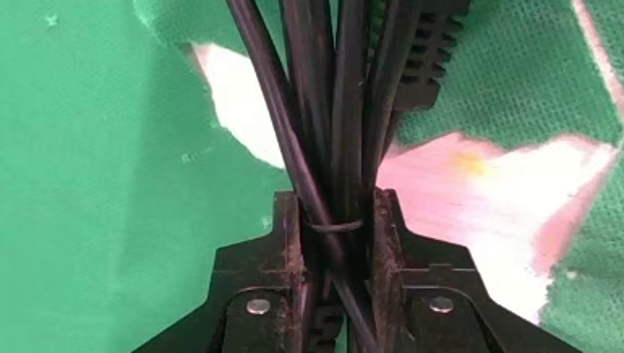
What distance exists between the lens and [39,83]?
0.699 ft

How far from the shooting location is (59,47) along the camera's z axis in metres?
0.206

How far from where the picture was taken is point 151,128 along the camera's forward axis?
20.2cm

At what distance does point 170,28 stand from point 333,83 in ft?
0.214

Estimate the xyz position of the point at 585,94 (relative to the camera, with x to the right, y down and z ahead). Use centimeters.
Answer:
(5.7, -1.7, 14.9)

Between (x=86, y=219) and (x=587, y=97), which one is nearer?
(x=587, y=97)

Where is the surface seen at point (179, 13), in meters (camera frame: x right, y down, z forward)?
(-0.035, -0.043, 0.187)

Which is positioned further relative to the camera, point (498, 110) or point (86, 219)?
point (86, 219)

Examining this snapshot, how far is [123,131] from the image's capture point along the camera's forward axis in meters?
0.206

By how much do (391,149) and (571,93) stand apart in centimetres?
4.2

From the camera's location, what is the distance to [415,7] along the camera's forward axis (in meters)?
0.136

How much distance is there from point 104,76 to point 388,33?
98mm

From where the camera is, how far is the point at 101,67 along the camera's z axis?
0.663 feet

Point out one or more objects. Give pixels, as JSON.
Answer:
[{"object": "thick black power cord", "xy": [329, 55]}]

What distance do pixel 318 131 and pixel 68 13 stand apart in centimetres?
9.6

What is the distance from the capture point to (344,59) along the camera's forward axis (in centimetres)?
14.1

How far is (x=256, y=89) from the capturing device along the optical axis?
0.609ft
